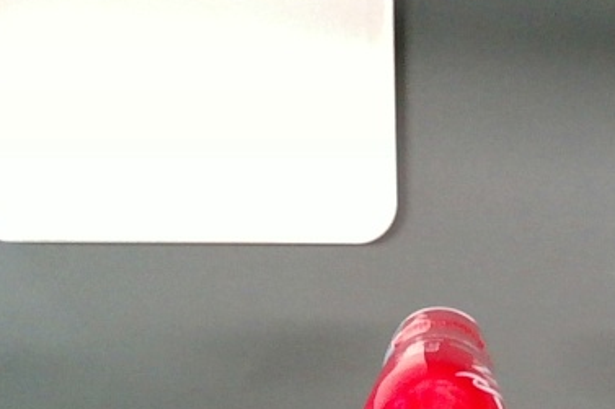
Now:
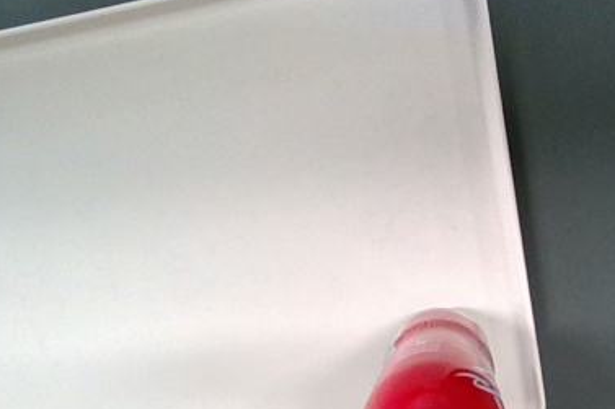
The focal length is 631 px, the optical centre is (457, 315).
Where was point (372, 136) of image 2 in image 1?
[309, 16]
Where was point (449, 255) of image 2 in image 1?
[347, 101]
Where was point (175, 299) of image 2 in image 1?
[167, 104]
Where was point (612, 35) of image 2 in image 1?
out of view
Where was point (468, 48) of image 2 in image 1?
out of view
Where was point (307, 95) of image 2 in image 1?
out of view
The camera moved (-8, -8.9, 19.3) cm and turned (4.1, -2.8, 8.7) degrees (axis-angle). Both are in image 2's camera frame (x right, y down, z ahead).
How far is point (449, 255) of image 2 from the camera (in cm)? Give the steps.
Same point in image 1: (347, 101)
Lens distortion: small
Without the rotation = (347, 101) rotated by (-4.1, 2.8, -8.7) degrees = (354, 168)
Disparity in x = 354 - 449 = -95 px
Pixels from centre = 354 - 457 = -103 px
Depth = (focal length · move right - pixels from centre · move ahead) / disparity = (631 · (-8) - (-103) · 19.3) / (-95) = (-5048 - (-1987.9)) / (-95) = -3060.1 / (-95) = 32.2 cm
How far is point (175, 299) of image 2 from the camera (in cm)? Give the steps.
Same point in image 1: (167, 104)
Lens distortion: small
Without the rotation = (167, 104) rotated by (-4.1, 2.8, -8.7) degrees = (184, 199)
Disparity in y = 199 - 299 = -100 px
Pixels from centre = 199 - 315 = -116 px
Depth = (focal length · move down - pixels from centre · move ahead) / disparity = (631 · (-8.9) - (-116) · 19.3) / (-100) = (-5615.9 - (-2238.8)) / (-100) = -3377.1 / (-100) = 33.8 cm
